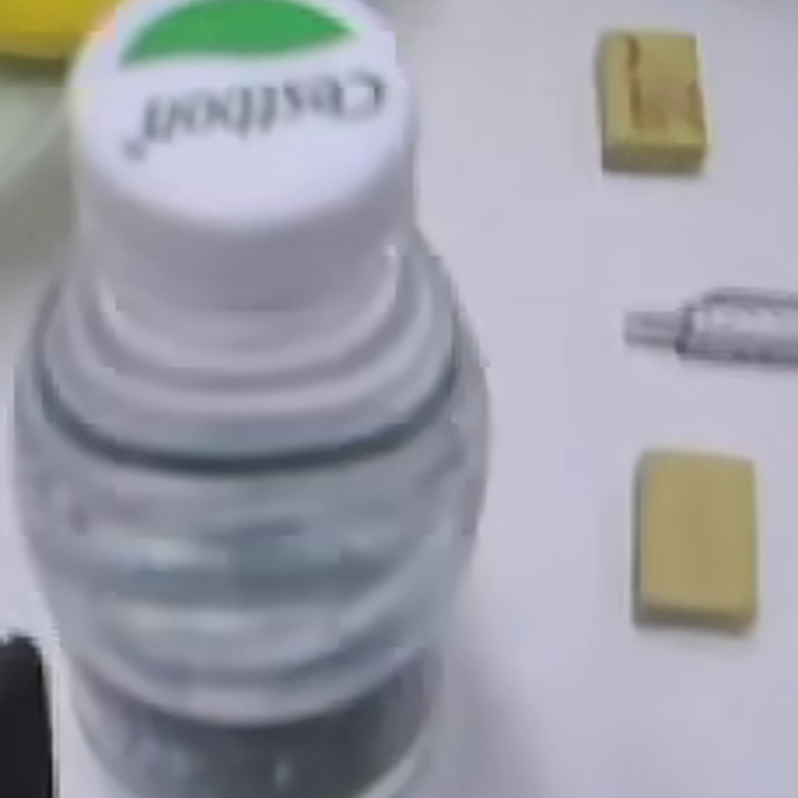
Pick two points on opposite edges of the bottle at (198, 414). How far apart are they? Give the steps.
Physical size: about 5.1 cm
Endpoints: (15, 414), (484, 414)
Size in pixels = 484 - 15 = 469 px
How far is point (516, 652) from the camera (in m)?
0.30
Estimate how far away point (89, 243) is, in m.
0.15
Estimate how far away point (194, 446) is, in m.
0.16
